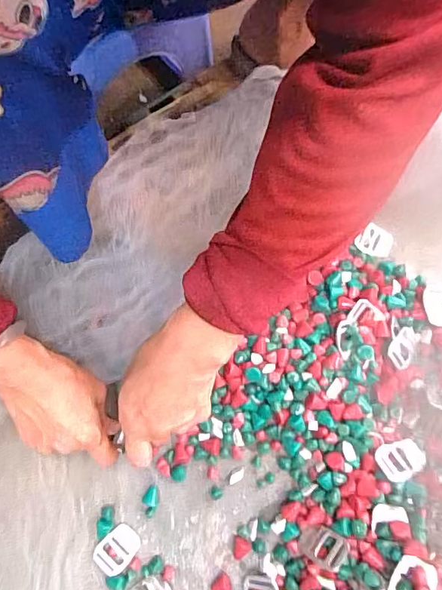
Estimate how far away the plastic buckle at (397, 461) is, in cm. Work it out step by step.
Edge pixels: (382, 472), (417, 446)
True size ≈ 3.8 cm
Size in pixels = √((417 − 382)² + (472 − 446)²) = 44 px
Focal length ≈ 460 px
Depth = focal length × true size / size in pixels = 460 × 3.8 / 44 = 39.7 cm
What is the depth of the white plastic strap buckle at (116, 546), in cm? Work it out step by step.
Edge pixels: (134, 530), (98, 568)
True size ≈ 4.5 cm
Size in pixels = √((134 − 98)² + (568 − 530)²) = 52 px
Depth = focal length × true size / size in pixels = 460 × 4.5 / 52 = 39.8 cm
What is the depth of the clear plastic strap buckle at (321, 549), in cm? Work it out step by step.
Edge pixels: (303, 532), (346, 561)
True size ≈ 4.3 cm
Size in pixels = √((346 − 303)² + (561 − 532)²) = 52 px
Depth = focal length × true size / size in pixels = 460 × 4.3 / 52 = 38.0 cm
